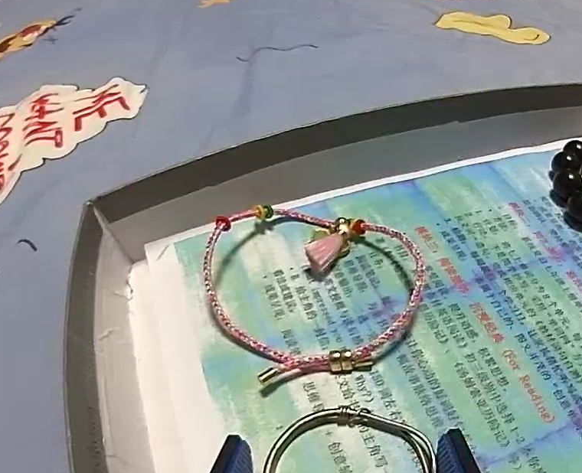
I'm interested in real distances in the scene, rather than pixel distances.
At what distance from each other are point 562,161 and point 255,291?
149 mm

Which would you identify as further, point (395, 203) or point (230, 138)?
point (230, 138)

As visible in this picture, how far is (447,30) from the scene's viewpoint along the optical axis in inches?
13.59

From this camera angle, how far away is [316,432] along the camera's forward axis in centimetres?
12.4

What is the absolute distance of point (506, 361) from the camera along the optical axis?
5.24 inches

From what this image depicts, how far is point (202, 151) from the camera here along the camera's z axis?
237 mm

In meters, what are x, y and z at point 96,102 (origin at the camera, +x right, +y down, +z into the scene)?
(-0.134, -0.097, 0.299)

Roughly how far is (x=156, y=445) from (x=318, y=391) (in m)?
0.052

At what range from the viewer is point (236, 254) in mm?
178

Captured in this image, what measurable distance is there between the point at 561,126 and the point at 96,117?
0.271 meters

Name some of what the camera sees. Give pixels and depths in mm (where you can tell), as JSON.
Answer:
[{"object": "shallow grey tray", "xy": [94, 315], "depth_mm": 142}, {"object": "printed paper sheet", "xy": [499, 360], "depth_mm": 134}, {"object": "pink cord bracelet", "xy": [315, 300]}]

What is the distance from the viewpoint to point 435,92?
0.263 metres

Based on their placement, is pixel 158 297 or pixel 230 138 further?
pixel 230 138

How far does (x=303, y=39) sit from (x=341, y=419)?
0.295 metres

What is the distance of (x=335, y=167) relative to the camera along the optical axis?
0.194m

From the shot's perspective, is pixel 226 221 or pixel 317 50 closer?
pixel 226 221

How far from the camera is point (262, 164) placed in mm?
184

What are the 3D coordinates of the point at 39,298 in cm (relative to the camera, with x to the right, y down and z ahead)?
(-10.4, 2.1, 17.4)
